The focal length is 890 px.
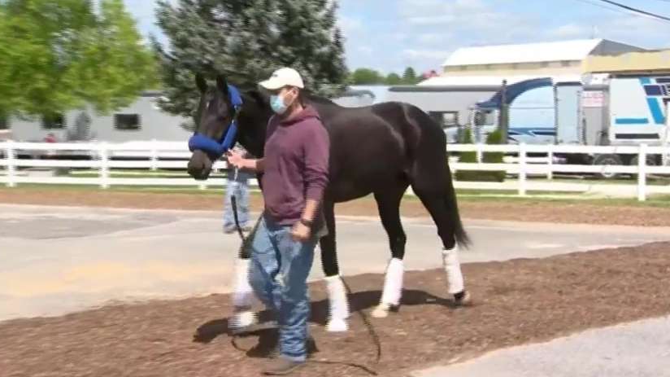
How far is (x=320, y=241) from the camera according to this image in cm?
672

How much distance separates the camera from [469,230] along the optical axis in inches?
556

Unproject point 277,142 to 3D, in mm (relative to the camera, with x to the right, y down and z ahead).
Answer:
(-358, -289, 5556)

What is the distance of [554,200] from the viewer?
742 inches

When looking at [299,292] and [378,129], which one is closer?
[299,292]

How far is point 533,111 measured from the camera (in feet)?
103

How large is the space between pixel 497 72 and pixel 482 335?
65.2 meters

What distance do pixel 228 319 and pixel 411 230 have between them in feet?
24.2

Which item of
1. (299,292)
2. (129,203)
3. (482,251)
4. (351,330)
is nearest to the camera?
(299,292)

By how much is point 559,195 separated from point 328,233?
48.5ft

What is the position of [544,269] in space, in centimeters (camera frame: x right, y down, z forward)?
(228, 88, 970)

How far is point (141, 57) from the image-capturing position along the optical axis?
32.8 m

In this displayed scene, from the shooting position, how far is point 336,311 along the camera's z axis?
684cm

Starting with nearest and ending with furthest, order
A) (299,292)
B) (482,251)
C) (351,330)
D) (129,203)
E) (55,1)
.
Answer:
(299,292) → (351,330) → (482,251) → (129,203) → (55,1)

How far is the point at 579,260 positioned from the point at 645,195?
9616 millimetres

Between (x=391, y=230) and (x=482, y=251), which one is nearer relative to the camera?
(x=391, y=230)

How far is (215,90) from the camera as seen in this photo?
620cm

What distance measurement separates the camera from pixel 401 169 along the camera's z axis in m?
7.50

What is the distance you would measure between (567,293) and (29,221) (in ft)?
35.3

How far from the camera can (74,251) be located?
1182 cm

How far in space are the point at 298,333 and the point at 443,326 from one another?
1691 mm

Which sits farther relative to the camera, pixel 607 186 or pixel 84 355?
pixel 607 186

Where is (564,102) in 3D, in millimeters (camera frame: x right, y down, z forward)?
(7966, -2989, 30941)
